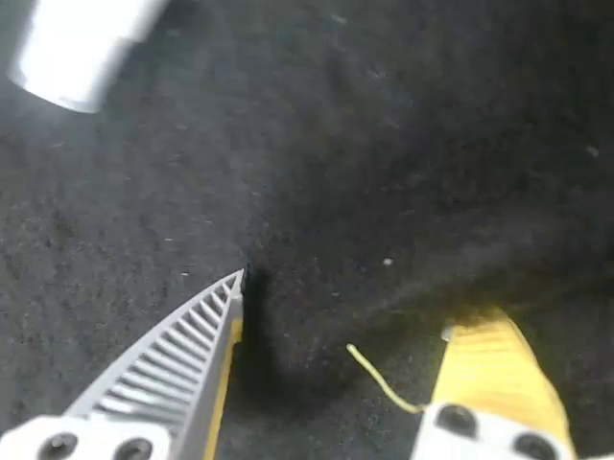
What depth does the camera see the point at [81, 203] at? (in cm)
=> 15.7
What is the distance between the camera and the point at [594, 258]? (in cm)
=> 10.4
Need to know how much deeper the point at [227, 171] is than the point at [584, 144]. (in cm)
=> 2.7
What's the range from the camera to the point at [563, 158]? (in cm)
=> 10.5
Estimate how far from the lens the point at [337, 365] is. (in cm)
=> 12.4
